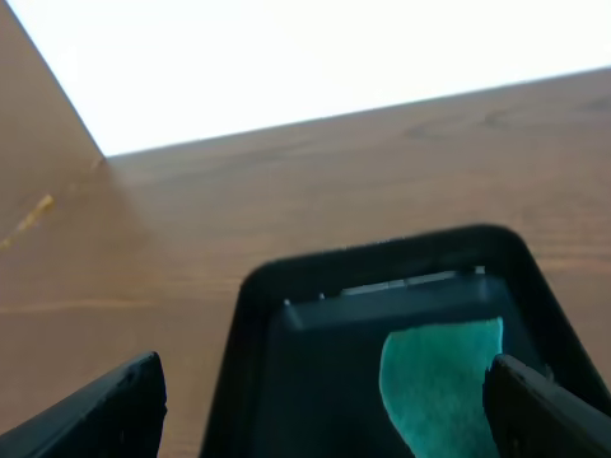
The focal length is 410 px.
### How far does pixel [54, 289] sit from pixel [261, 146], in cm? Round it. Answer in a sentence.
The distance separating pixel [261, 146] and pixel [54, 289] is roughly 30cm.

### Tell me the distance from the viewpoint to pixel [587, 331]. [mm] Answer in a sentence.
From the lens, pixel [587, 331] is about 237mm away.

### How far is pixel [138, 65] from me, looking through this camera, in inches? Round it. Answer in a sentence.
Pixel [138, 65] is at a depth of 23in.

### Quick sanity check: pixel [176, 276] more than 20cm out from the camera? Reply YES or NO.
YES

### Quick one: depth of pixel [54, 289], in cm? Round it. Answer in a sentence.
Pixel [54, 289] is at a depth of 43cm.

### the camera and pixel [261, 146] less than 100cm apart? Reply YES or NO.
YES

